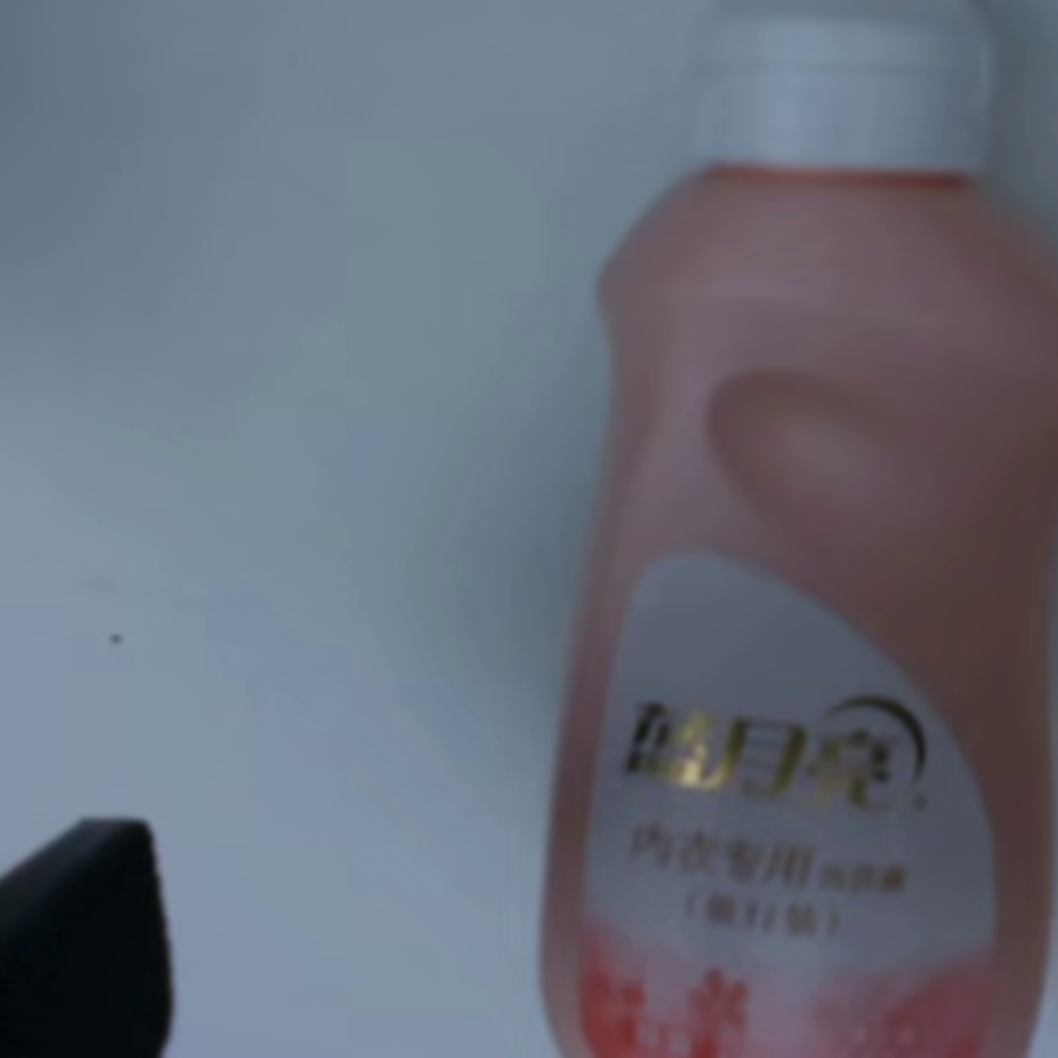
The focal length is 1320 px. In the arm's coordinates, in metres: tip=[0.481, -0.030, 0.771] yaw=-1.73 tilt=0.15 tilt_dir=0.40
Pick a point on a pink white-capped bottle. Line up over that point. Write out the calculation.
Pink white-capped bottle: at (825, 598)
Going straight down, the gripper lands at: (683, 792)
Offset right in the picture ≈ 0.014 m
Offset up in the picture ≈ 0.021 m
Picture right, in the arm's axes = (cos(yaw), sin(yaw)) = (cos(-1.73), sin(-1.73)) = (-0.159, -0.987)
Picture up, in the arm's axes = (-sin(yaw), cos(yaw)) = (0.987, -0.159)
Move = offset right × picture right + offset up × picture up = 0.014 × (-0.159, -0.987) + 0.021 × (0.987, -0.159) = (0.019, -0.017) m
Target = tip + move = (0.481, -0.030) + (0.019, -0.017) = (0.500, -0.047) m
Length of the move = √(0.019² + (-0.017)²) = 0.025 m
Lined up before moving (within 0.02 m)? 0.025 ≥ 0.02, so no
